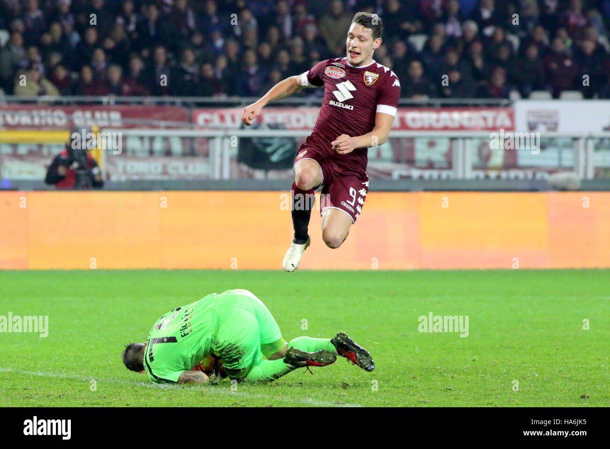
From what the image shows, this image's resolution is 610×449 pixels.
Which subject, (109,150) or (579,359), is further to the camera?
(109,150)

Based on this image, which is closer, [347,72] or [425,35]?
[347,72]

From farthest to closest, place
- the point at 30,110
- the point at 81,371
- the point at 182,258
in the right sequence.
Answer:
the point at 30,110
the point at 182,258
the point at 81,371

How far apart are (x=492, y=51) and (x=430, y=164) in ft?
22.9

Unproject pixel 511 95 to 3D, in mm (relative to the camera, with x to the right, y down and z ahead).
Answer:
(4517, -2820, 19812)

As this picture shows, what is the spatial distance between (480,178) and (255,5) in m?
8.98

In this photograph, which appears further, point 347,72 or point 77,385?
point 347,72

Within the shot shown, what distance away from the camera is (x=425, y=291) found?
1179 centimetres

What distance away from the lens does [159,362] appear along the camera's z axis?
6059mm

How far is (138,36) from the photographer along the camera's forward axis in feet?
65.2

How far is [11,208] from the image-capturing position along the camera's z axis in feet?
44.4

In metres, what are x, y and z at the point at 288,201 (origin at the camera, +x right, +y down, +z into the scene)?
(-0.25, -0.34, 13.76)

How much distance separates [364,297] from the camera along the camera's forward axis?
36.7ft

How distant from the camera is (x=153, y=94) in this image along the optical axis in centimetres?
1908

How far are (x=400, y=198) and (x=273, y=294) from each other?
11.4ft

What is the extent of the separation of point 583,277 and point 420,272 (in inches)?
93.7

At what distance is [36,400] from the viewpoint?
18.4ft

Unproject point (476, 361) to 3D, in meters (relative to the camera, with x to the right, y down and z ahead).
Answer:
(1.38, 1.10, 7.29)

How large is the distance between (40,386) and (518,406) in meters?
3.15

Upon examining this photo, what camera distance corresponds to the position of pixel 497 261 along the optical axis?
1410 cm

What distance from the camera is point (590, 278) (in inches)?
514

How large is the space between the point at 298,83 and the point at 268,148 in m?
6.57

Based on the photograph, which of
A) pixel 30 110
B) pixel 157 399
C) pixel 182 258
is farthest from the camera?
pixel 30 110
